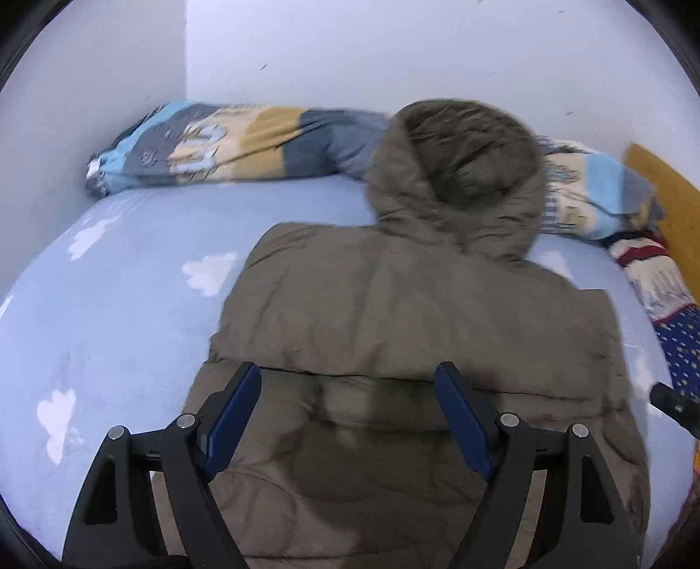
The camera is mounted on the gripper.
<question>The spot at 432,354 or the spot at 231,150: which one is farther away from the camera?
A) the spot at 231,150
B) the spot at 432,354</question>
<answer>A</answer>
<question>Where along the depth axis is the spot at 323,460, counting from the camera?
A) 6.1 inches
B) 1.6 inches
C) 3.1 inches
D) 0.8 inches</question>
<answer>A</answer>
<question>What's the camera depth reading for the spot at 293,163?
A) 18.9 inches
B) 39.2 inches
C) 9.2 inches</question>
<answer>A</answer>
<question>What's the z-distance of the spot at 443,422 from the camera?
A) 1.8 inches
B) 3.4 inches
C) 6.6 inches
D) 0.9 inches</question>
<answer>C</answer>
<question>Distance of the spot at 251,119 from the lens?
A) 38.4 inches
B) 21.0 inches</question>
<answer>B</answer>
